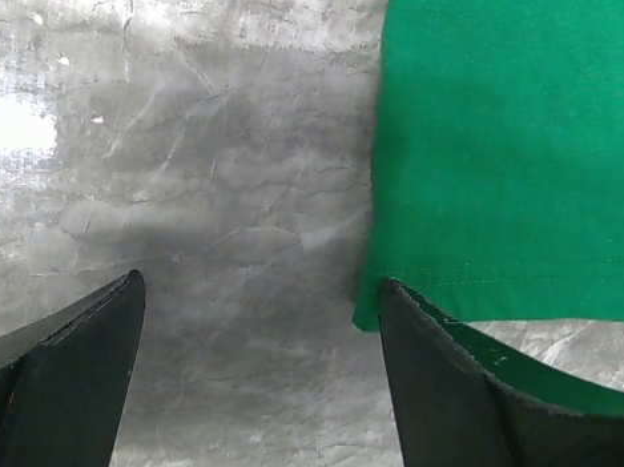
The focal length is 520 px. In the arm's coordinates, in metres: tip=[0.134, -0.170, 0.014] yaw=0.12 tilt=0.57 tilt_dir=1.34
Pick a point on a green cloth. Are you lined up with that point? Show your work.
Green cloth: pixel (540, 158)
Where the gripper would land: (254, 274)
Offset right in the picture ≈ 0.086 m
Offset up in the picture ≈ 0.035 m
Picture right, in the arm's axes = (cos(yaw), sin(yaw)) = (cos(0.12), sin(0.12)) = (0.993, 0.120)
Picture up, in the arm's axes = (-sin(yaw), cos(yaw)) = (-0.120, 0.993)
Move = offset right · picture right + offset up · picture up = 0.086 · (0.993, 0.120) + 0.035 · (-0.120, 0.993) = (0.081, 0.045) m
Target = tip + move = (0.134, -0.170) + (0.081, 0.045) = (0.215, -0.125) m
Length of the move = √(0.081² + 0.045²) = 0.093 m
Lined up (within 0.02 m)? 0.093 ≥ 0.02, so no
